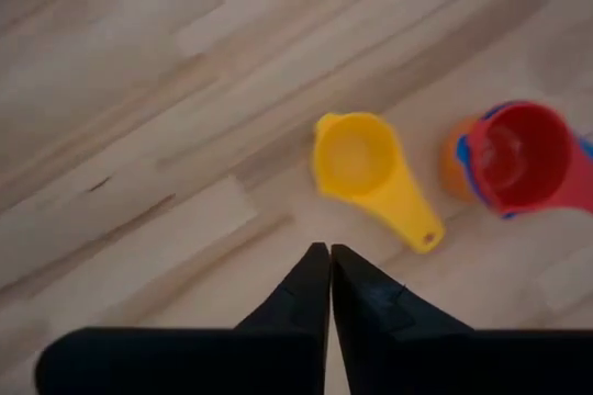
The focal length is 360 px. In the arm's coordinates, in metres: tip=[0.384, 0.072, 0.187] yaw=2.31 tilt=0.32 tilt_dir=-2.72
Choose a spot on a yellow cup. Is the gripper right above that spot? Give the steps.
Yellow cup: at (359, 165)
Where the gripper would land: (290, 212)
Error right in the picture ≈ 0.055 m
Error up in the picture ≈ 0.040 m
Picture right, in the arm's axes = (cos(yaw), sin(yaw)) = (cos(2.31), sin(2.31)) = (-0.674, 0.739)
Picture up, in the arm's axes = (-sin(yaw), cos(yaw)) = (-0.739, -0.674)
Move = error right · picture right + error up · picture up = 0.055 · (-0.674, 0.739) + 0.040 · (-0.739, -0.674) = (-0.067, 0.014) m
Target = tip + move = (0.384, 0.072) + (-0.067, 0.014) = (0.317, 0.086) m
Length of the move = √((-0.067)² + 0.014²) = 0.068 m
Lined up (within 0.02 m)? 0.068 ≥ 0.02, so no
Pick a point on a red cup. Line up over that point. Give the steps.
Red cup: at (518, 155)
Where the gripper would land: (290, 212)
Error right in the picture ≈ 0.182 m
Error up in the picture ≈ 0.048 m
Picture right, in the arm's axes = (cos(yaw), sin(yaw)) = (cos(2.31), sin(2.31)) = (-0.674, 0.739)
Picture up, in the arm's axes = (-sin(yaw), cos(yaw)) = (-0.739, -0.674)
Move = error right · picture right + error up · picture up = 0.182 · (-0.674, 0.739) + 0.048 · (-0.739, -0.674) = (-0.158, 0.102) m
Target = tip + move = (0.384, 0.072) + (-0.158, 0.102) = (0.226, 0.174) m
Length of the move = √((-0.158)² + 0.102²) = 0.188 m
Lined up before moving (within 0.02 m)? 0.188 ≥ 0.02, so no
